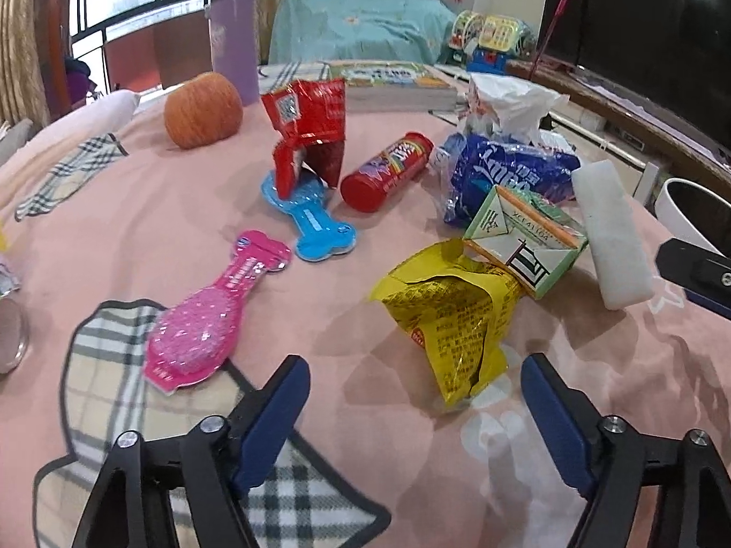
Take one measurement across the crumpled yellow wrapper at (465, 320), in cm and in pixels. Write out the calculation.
Actual size ≈ 6.8 cm
Opposite edges: (417, 251), (502, 372)
Size in the image = √((502 - 417)² + (372 - 251)²) = 148 px
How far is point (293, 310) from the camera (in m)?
0.15
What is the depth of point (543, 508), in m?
0.10
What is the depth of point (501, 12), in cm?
133.7
